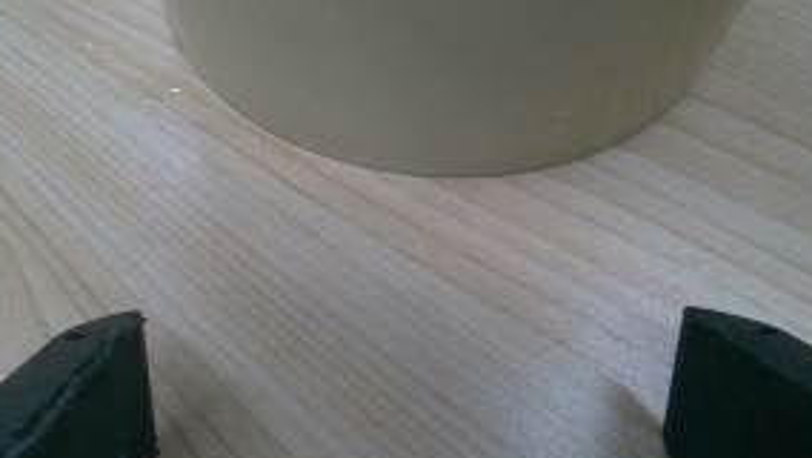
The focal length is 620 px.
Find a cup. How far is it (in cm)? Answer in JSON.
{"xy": [427, 61], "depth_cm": 10.0}
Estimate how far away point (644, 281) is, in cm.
11.4
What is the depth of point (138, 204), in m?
0.123
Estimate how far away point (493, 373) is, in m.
0.106
